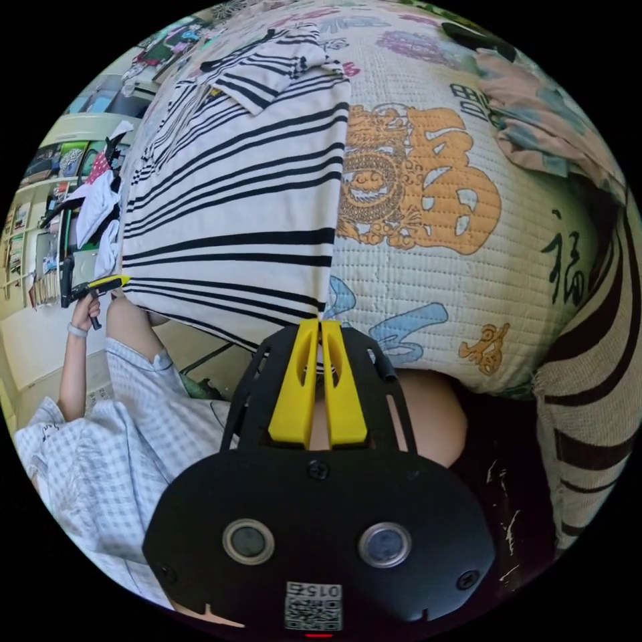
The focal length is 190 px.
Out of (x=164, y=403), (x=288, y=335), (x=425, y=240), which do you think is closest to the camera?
(x=288, y=335)

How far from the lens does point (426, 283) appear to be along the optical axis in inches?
5.48

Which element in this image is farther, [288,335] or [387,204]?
[387,204]

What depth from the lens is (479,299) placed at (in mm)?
126

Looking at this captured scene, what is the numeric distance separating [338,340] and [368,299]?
0.242ft

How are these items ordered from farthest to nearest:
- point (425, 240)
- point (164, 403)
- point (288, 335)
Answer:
point (164, 403) → point (425, 240) → point (288, 335)

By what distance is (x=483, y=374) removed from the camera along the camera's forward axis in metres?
0.143

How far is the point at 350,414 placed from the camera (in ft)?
0.214

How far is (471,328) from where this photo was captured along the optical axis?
0.437 ft

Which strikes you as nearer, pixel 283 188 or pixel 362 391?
pixel 362 391

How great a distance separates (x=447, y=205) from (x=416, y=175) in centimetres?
3.7

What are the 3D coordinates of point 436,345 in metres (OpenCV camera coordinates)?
(0.101, 0.017, 0.148)

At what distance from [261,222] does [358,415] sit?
0.619ft

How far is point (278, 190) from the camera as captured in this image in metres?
0.153

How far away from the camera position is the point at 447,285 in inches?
5.27

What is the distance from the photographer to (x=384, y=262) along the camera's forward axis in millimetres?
148

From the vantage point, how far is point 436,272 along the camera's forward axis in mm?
135

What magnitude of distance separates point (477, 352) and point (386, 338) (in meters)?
0.090

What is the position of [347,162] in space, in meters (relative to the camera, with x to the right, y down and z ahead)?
(0.023, -0.149, 0.133)

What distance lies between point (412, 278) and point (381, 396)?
111mm

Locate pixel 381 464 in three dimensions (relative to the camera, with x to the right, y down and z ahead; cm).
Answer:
(1.8, 4.0, 4.5)

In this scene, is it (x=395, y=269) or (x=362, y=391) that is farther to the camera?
(x=395, y=269)

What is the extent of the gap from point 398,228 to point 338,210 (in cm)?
5.5
